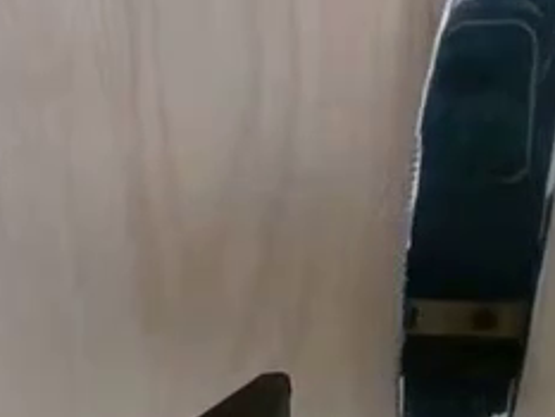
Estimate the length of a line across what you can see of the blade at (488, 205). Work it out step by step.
Real span ~ 1.9 cm
Edge pixels: (413, 194), (548, 214)
Span in pixels = sqrt((548 - 413)**2 + (214 - 194)**2) = 136 px
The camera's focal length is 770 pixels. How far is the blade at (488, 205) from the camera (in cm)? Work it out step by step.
Distance from the camera = focal length * real span / span in pixels = 770 * 1.9 / 136 = 10.8 cm
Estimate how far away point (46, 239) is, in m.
0.12
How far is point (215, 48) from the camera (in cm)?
10.9
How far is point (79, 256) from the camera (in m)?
0.12
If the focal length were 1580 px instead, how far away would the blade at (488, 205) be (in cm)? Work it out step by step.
Distance from the camera = focal length * real span / span in pixels = 1580 * 1.9 / 136 = 22.1 cm
